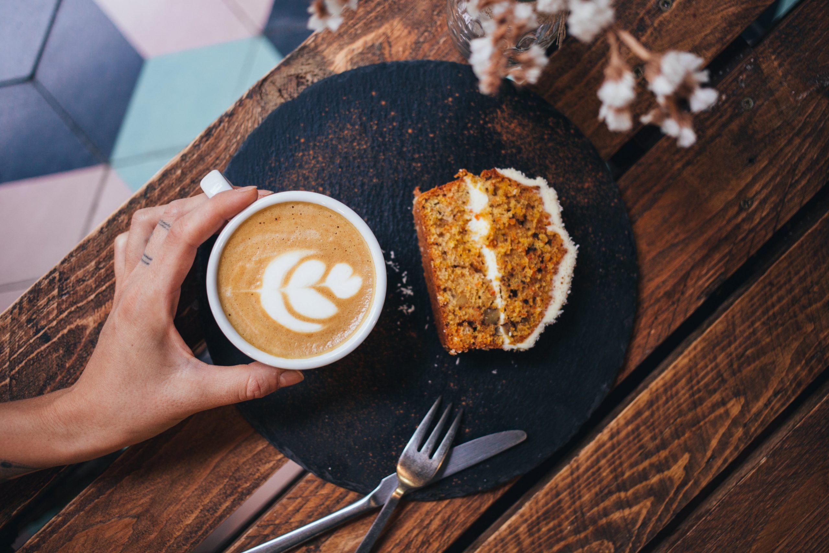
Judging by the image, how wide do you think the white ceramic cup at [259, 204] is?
Roughly 9.6 centimetres.

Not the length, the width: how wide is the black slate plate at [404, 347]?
Roughly 27.6 centimetres.

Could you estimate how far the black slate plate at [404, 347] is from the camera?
Roughly 37.2 centimetres.

